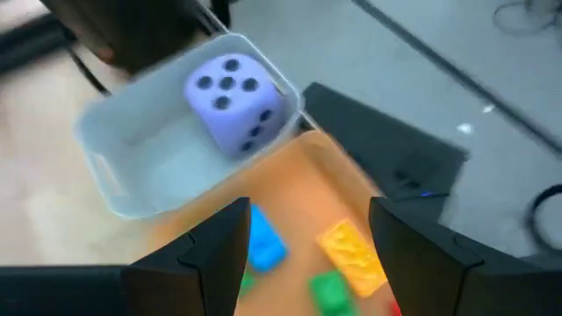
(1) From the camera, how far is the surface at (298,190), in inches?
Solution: Approximately 12.3 inches
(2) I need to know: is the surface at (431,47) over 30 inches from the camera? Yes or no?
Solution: Yes
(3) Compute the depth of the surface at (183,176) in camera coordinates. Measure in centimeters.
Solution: Approximately 32.6 centimeters
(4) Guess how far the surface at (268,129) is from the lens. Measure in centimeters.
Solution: Approximately 30.6 centimeters
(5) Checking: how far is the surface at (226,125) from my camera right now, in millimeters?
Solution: Approximately 270 millimeters
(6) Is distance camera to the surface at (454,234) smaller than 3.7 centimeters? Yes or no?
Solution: No
